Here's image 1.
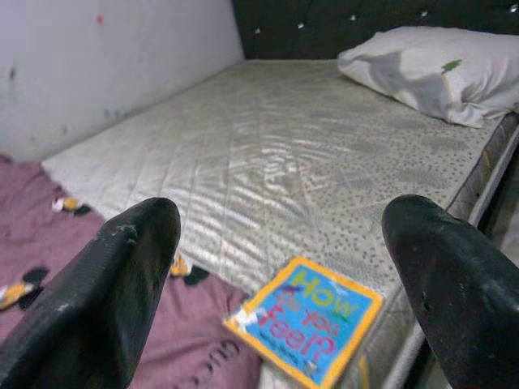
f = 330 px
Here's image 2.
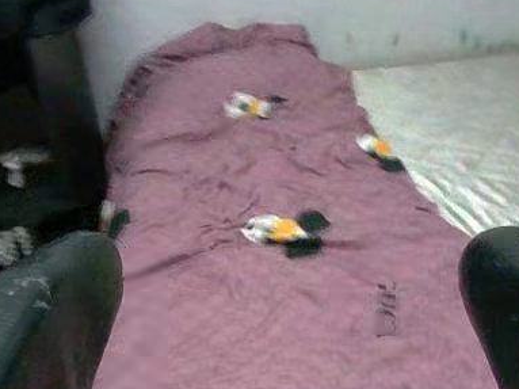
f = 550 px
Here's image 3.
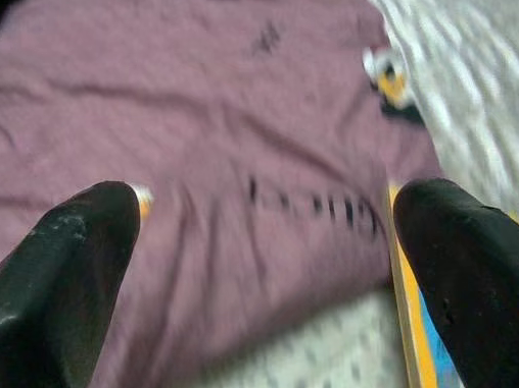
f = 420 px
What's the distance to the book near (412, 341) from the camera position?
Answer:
The camera is 24.6 cm from the book near (412, 341).
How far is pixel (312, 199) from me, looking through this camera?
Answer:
Pixel (312, 199) sits about 27.2 cm away.
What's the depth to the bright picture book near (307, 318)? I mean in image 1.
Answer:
Roughly 46.5 cm.
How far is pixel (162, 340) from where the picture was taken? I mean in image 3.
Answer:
Around 19.6 cm.
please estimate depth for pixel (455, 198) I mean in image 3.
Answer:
Roughly 8.5 cm.
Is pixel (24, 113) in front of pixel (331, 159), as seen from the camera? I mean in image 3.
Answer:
No.
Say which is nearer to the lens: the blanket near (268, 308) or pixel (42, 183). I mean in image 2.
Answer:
The closer one is the blanket near (268, 308).
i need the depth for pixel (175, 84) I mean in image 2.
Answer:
Depth: 117.1 cm.
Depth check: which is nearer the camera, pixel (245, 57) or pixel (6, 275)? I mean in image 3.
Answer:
Pixel (6, 275) sits closer.
